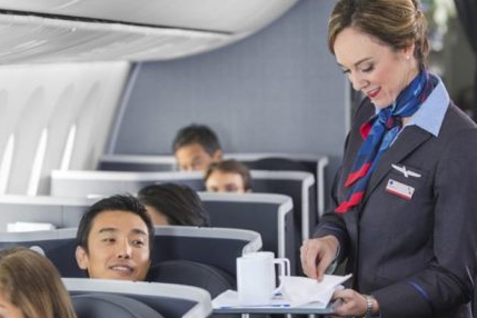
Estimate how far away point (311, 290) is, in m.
3.29
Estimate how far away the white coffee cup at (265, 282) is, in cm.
341.6
